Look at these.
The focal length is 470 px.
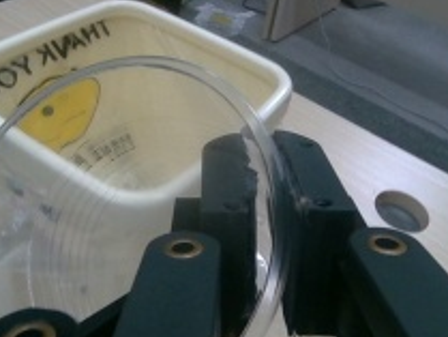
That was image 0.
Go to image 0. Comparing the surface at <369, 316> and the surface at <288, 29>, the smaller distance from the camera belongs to the surface at <369, 316>.
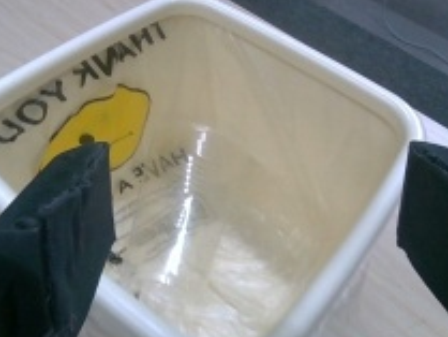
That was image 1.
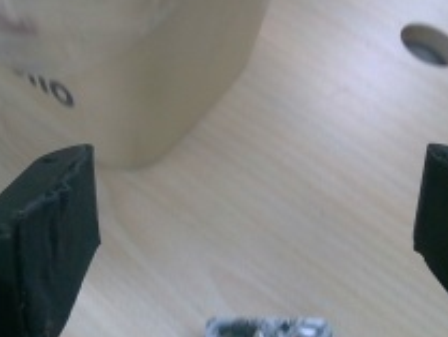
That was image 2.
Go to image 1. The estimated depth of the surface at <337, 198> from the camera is 27 centimetres.
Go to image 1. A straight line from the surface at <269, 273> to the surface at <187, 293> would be 5 centimetres long.
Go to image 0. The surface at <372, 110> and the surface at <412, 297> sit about 166 centimetres from each other.
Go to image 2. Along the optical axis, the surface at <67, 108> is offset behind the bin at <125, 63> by 5 centimetres.
